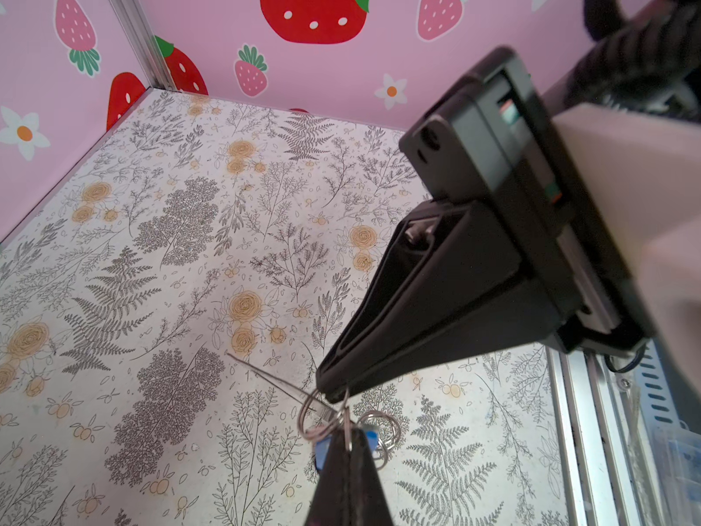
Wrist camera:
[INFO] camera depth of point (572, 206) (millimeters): 89
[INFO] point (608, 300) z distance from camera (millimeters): 99
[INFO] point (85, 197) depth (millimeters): 442
